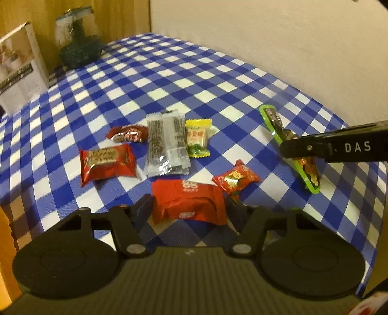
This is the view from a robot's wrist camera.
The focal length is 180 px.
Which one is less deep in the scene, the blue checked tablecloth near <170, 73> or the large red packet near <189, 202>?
Out of the blue checked tablecloth near <170, 73> and the large red packet near <189, 202>, closest to the camera is the large red packet.
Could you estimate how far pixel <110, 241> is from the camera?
Measured from the camera, pixel <110, 241> is 13.9 cm away.
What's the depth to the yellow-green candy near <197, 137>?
The z-distance from the camera to the yellow-green candy near <197, 137> is 20.3 cm.
